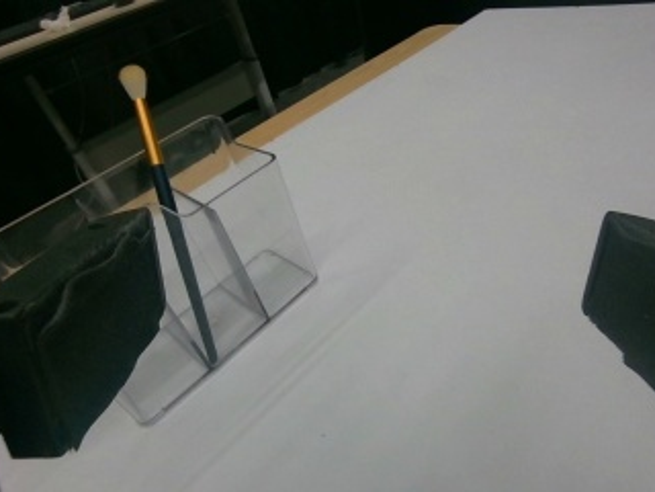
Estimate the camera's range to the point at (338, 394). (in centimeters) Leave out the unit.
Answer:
21.0
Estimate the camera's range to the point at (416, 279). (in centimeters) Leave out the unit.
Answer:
25.3
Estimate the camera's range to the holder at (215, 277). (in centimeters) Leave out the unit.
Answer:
22.2
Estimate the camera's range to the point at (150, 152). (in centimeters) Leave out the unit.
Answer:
23.3
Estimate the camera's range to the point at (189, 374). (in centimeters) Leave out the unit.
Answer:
23.4
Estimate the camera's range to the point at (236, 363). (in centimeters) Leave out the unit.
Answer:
24.1
